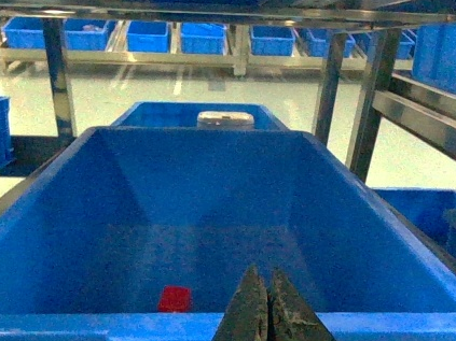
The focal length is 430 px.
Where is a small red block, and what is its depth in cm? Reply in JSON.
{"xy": [175, 299], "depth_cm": 49.0}
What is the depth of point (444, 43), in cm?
101.0
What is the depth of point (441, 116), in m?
0.784
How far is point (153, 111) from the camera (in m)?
1.098
